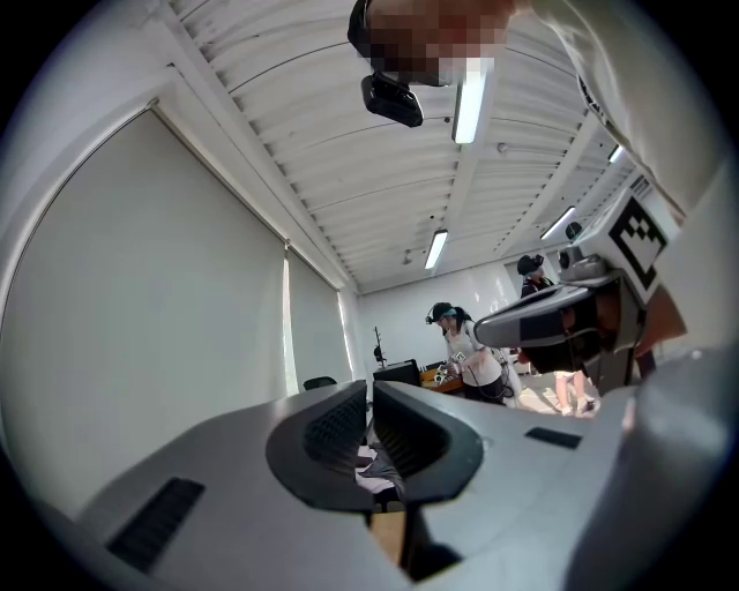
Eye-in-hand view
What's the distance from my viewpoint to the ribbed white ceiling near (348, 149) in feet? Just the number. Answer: 4.5
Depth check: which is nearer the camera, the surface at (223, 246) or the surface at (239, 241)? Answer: surface at (223, 246)
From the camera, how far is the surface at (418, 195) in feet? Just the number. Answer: 7.0
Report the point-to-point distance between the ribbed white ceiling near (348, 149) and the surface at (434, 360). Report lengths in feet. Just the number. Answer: 13.9
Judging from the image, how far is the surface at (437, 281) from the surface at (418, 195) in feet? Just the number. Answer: 9.1
